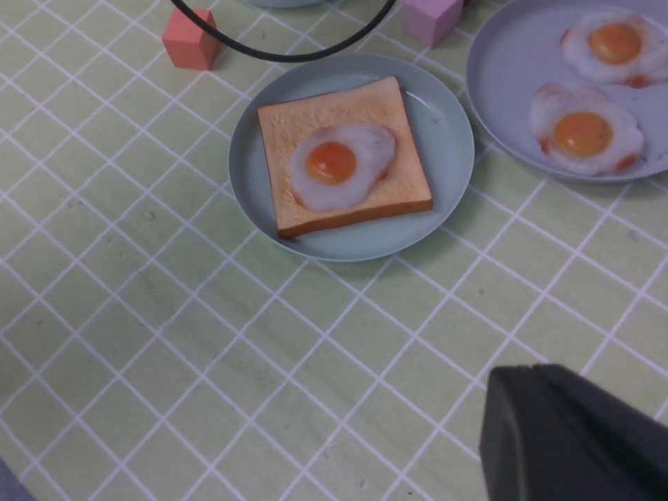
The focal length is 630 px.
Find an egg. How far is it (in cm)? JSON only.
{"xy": [339, 158], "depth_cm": 47.8}
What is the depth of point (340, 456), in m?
0.415
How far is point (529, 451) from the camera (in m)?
0.084
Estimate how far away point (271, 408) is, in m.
0.435
